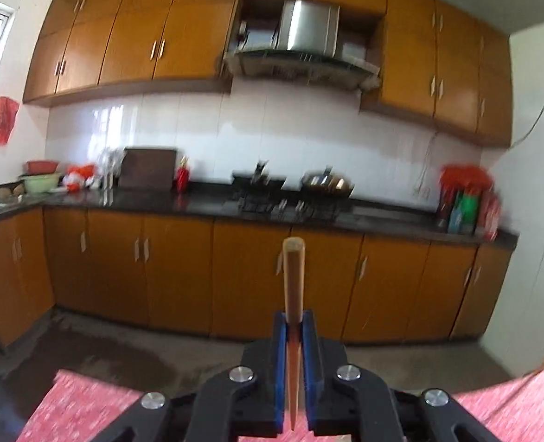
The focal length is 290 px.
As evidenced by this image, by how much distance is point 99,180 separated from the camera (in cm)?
180.1

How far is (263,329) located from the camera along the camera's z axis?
59.45 inches

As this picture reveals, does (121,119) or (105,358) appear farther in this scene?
(121,119)

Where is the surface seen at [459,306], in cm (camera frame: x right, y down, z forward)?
(121.7, 53.4, 150.1)

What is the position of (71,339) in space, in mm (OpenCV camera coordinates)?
(-1224, 662, 1282)

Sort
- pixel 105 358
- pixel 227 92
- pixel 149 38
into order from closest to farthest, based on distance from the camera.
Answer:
1. pixel 105 358
2. pixel 149 38
3. pixel 227 92

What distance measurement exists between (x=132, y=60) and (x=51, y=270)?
1402 mm

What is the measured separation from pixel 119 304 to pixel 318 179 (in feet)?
4.52

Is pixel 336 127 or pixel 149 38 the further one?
pixel 336 127

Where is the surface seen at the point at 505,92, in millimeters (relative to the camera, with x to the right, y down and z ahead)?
(1682, -1025, 1412)

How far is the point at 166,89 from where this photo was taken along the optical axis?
1671 mm

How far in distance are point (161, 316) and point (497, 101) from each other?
265.6 cm

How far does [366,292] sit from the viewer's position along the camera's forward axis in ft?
4.82

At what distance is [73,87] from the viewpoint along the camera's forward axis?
1411mm

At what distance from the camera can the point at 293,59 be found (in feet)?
4.46

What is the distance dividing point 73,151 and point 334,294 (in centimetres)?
222.1

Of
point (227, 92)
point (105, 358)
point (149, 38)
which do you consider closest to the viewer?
point (105, 358)

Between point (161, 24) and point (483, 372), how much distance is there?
9.765ft

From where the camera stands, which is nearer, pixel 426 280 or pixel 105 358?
pixel 105 358

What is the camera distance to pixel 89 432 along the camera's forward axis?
27.6 centimetres

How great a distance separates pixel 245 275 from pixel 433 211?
152.9 cm

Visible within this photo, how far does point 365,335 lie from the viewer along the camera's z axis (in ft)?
5.02

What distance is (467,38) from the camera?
4.411 ft
